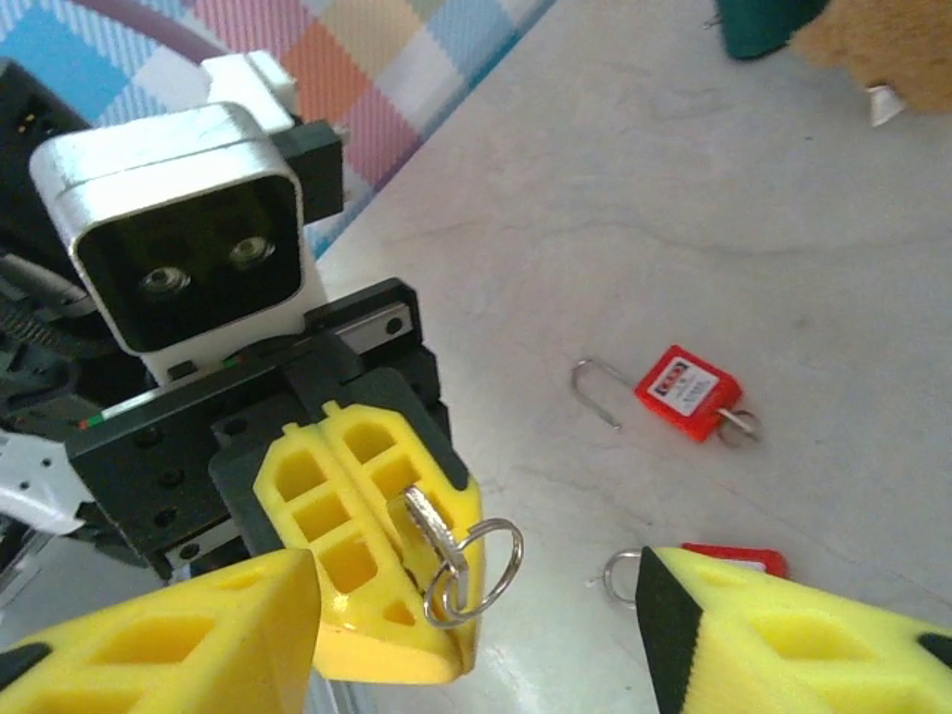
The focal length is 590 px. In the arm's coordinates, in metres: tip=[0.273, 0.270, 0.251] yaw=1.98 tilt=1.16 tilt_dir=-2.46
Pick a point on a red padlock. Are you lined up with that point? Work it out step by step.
Red padlock: pixel (687, 393)
Spot straight below the gripper: (765, 704)
Offset right in the image ≈ 0.004 m
Offset up in the image ≈ 0.148 m
Image right, in the arm's axes = (cos(yaw), sin(yaw)) = (cos(1.98), sin(1.98)) = (-0.398, 0.917)
Image up, in the arm's axes = (-sin(yaw), cos(yaw)) = (-0.917, -0.398)
Move = offset right × image right + offset up × image up = 0.004 × (-0.398, 0.917) + 0.148 × (-0.917, -0.398) = (-0.137, -0.055) m
New position = tip + move = (0.273, 0.270) + (-0.137, -0.055) = (0.136, 0.215) m
Length of the move = √((-0.137)² + (-0.055)²) = 0.148 m
Lined up (within 0.02 m)? 0.148 ≥ 0.02, so no
